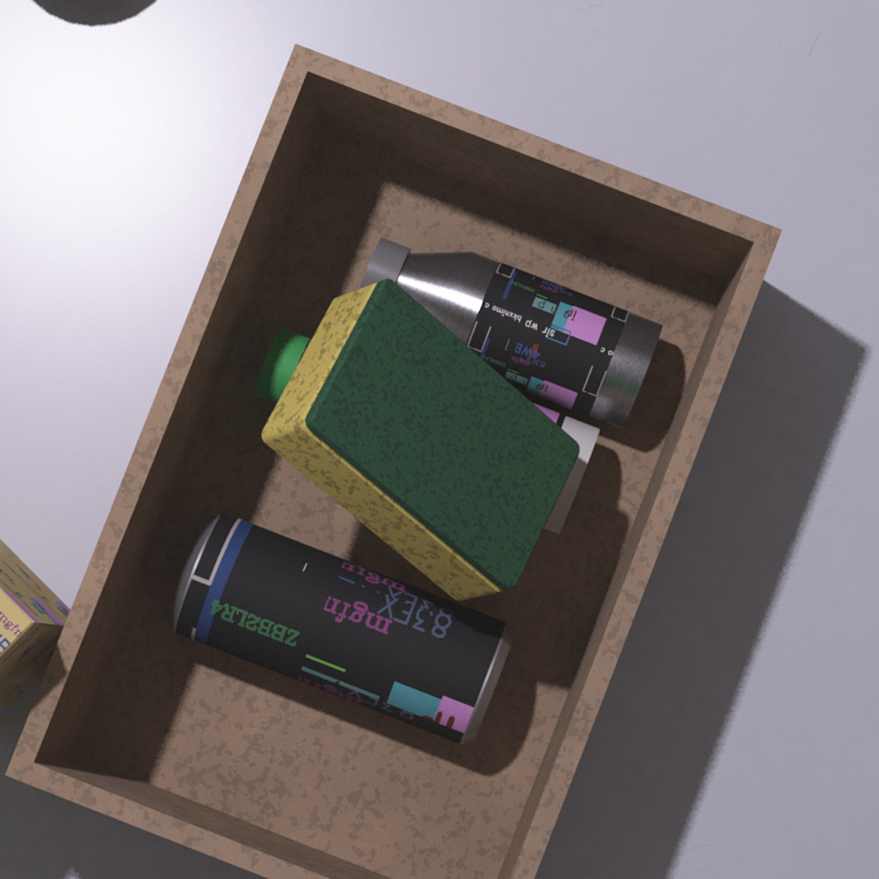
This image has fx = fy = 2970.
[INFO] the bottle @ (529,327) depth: 1.21m
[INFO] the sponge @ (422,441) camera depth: 1.13m
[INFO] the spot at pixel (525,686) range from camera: 1.24m
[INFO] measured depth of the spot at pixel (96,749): 1.24m
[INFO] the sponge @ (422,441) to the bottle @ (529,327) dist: 0.10m
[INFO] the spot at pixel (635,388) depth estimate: 1.20m
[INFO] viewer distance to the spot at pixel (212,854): 1.12m
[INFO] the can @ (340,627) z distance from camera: 1.19m
